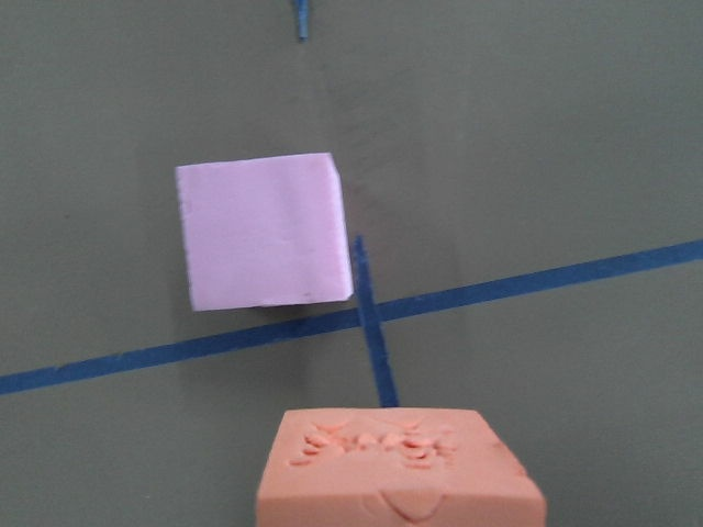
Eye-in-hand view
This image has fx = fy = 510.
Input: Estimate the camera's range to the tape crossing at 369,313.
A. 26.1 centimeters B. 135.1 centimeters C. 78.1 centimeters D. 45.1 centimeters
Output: A
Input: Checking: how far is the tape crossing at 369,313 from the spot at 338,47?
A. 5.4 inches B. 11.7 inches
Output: A
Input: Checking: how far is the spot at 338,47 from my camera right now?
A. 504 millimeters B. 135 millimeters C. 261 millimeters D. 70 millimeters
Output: C
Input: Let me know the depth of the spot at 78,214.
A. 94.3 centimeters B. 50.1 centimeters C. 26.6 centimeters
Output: C
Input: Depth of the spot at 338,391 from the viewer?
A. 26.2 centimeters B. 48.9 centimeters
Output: A
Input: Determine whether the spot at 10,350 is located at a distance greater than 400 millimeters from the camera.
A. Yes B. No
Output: B
